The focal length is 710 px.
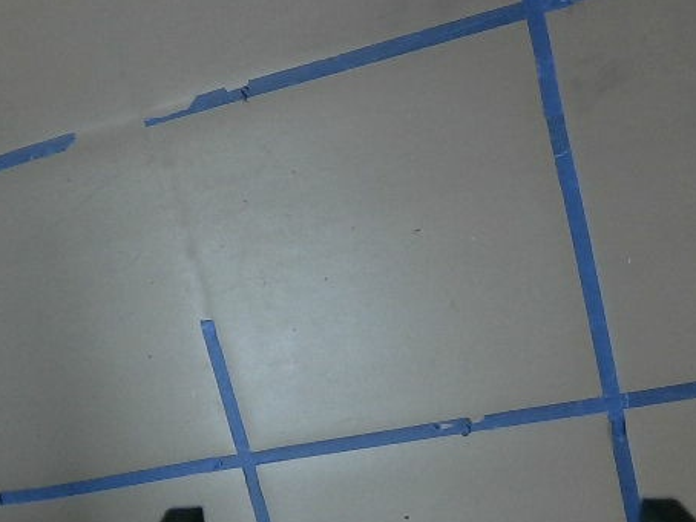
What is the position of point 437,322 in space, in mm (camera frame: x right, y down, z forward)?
(57, 39, 446)

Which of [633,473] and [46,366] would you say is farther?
[46,366]

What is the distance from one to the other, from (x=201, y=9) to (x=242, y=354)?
0.732 ft

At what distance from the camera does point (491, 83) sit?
1.348 ft

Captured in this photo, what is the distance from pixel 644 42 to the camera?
38.8 centimetres

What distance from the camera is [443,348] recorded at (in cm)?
44.8

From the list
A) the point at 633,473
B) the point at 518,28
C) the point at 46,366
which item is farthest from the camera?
the point at 46,366

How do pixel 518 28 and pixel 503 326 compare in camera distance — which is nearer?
pixel 518 28

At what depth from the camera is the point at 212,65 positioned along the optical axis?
0.447 meters

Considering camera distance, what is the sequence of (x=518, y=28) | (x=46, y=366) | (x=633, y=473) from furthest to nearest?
(x=46, y=366) → (x=633, y=473) → (x=518, y=28)

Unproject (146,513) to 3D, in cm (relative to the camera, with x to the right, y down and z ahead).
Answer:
(-14.7, 18.5, 52.3)

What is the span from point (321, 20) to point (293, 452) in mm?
283

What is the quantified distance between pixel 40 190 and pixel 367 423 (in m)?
0.273

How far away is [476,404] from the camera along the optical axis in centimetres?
45.1

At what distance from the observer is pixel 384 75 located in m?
0.424

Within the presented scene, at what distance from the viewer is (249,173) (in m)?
0.455

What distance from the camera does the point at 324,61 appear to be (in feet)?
1.412

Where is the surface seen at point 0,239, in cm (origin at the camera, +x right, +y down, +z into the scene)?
(-24.4, -1.5, 50.6)

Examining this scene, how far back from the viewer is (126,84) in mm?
462

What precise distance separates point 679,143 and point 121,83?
1.127 feet

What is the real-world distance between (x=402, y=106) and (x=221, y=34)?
12.2 cm

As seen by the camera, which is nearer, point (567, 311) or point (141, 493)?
point (567, 311)

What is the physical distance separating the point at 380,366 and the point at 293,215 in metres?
0.113
